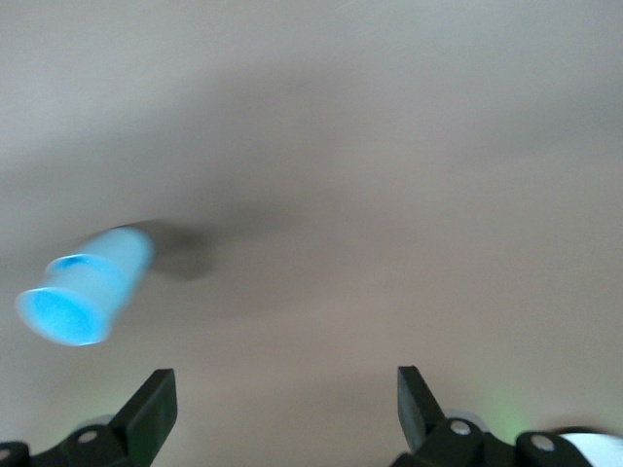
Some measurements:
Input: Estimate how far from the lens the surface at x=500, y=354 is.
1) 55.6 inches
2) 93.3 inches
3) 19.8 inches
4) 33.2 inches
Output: 3
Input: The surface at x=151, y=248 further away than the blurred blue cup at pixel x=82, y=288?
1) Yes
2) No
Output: 1
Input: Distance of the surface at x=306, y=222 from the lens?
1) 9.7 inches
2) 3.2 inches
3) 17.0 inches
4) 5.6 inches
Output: 3
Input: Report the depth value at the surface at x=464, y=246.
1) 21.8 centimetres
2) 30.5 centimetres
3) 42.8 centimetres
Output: 3
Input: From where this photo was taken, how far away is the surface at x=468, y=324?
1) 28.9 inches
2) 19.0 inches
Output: 2
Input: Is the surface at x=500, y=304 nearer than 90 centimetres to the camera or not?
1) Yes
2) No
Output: 1
